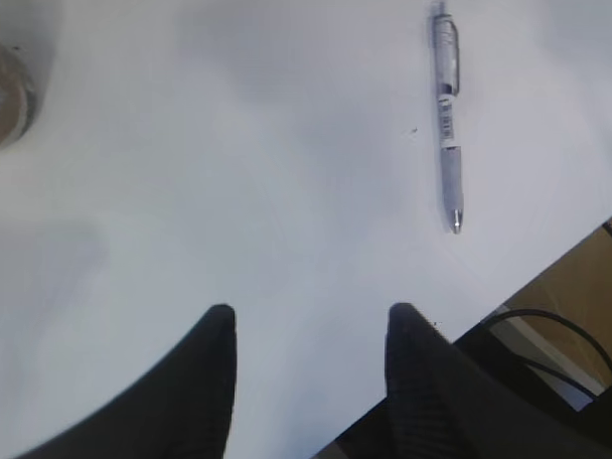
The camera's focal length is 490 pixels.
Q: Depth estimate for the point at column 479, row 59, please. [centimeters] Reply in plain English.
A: The distance from the camera to the point at column 479, row 59 is 32.3 cm.
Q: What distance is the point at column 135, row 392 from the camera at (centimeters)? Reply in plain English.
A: The distance between the camera and the point at column 135, row 392 comes out to 8.2 cm.
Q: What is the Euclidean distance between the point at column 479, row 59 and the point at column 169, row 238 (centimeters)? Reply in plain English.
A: A string stretched from the point at column 479, row 59 to the point at column 169, row 238 would measure 22.8 cm.
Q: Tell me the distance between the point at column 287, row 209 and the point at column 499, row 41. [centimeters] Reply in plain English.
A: As the crow flies, the point at column 287, row 209 to the point at column 499, row 41 is 18.1 cm.
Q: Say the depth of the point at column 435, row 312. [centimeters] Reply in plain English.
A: From where the picture was taken, the point at column 435, row 312 is about 32.4 cm away.
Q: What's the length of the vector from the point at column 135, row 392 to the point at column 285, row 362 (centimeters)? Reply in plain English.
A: Going straight from the point at column 135, row 392 to the point at column 285, row 362 covers 22.9 cm.
